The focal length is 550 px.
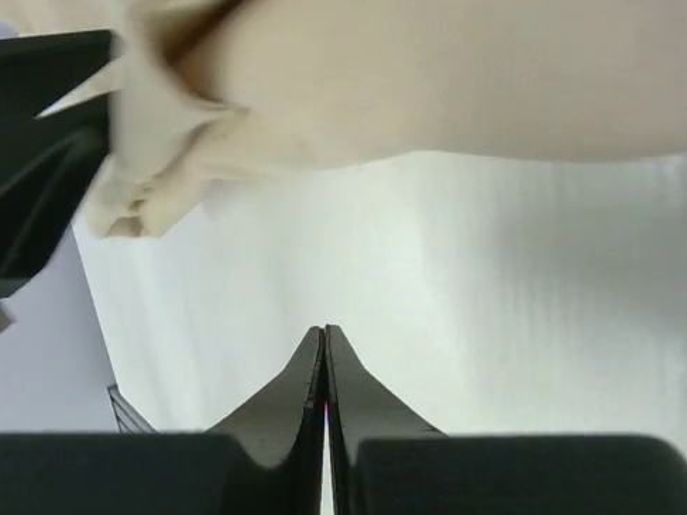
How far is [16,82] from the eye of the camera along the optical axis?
16.3 cm

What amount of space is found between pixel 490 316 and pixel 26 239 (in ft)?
0.495

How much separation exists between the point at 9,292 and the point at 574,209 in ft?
0.578

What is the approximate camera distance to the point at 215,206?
0.314m

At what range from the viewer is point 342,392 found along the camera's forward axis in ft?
0.319

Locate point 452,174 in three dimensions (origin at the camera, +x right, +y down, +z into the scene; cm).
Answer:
(3.3, -2.5, 16.9)

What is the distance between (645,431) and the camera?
0.140 m

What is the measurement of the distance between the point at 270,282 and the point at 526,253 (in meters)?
0.158

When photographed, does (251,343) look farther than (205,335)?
No

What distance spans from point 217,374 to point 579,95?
32.7 cm

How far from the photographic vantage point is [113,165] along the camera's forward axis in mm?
192

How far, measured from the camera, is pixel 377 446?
0.116ft

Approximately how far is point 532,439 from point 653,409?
125 millimetres

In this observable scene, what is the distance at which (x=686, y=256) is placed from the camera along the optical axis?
12.2 cm

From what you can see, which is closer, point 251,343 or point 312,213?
point 312,213

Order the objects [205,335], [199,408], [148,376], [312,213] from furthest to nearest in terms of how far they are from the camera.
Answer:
[148,376] > [199,408] > [205,335] > [312,213]

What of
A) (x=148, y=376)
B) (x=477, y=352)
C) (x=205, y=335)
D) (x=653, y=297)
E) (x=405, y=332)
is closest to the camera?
(x=653, y=297)

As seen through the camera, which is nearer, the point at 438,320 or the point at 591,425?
the point at 591,425

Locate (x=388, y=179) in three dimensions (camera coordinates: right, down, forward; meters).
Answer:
(0.016, -0.027, 0.192)

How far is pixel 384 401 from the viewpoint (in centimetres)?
9.3

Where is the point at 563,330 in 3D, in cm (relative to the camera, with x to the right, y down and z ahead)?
(6.1, 2.0, 15.2)

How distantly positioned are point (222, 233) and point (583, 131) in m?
0.230

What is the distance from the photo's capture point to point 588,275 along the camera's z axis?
0.142m
